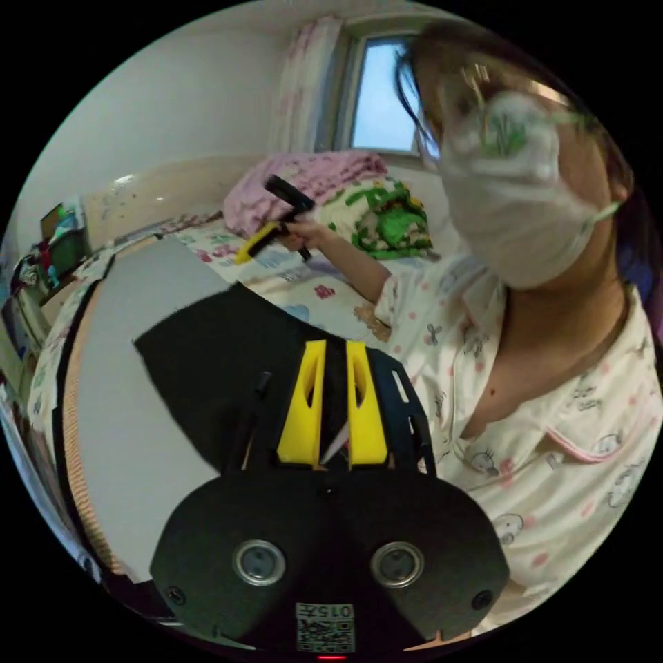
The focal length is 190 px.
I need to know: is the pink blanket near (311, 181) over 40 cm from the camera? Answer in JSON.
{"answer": true}

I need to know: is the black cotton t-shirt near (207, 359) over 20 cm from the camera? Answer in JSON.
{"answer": true}

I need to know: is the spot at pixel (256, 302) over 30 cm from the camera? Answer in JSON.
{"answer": true}

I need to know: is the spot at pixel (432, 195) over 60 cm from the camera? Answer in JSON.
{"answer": true}

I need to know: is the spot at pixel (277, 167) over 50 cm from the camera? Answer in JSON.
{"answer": true}

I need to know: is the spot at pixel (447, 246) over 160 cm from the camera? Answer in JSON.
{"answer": false}

